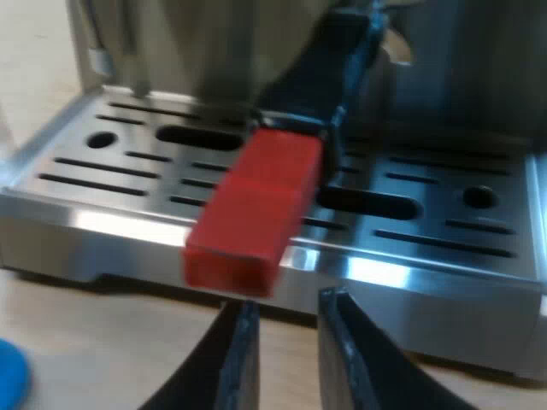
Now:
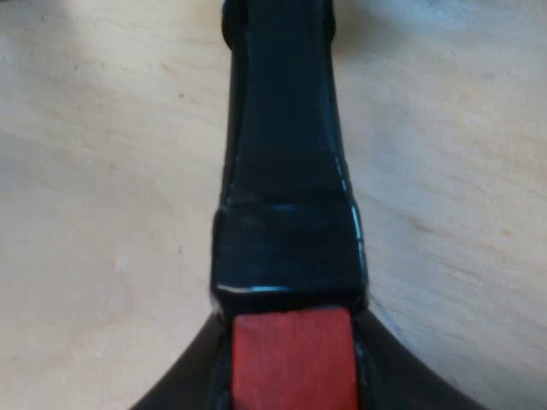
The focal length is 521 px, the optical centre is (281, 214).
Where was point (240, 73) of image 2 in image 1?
moved
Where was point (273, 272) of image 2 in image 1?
moved
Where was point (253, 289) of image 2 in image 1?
moved
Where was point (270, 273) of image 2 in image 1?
moved
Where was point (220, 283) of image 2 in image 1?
on the gripper
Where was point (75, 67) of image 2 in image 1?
out of view
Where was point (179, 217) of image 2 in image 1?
out of view
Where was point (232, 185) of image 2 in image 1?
moved
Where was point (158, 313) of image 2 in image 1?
out of view
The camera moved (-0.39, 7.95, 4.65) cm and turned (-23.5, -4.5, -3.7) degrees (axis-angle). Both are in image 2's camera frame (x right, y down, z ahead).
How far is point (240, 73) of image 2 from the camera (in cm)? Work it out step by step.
In image 1: it moved, so can't triangulate
Depth ≈ 10.2 cm
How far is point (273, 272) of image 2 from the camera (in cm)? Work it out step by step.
In image 1: it moved, so can't triangulate
Depth ≈ 8.4 cm
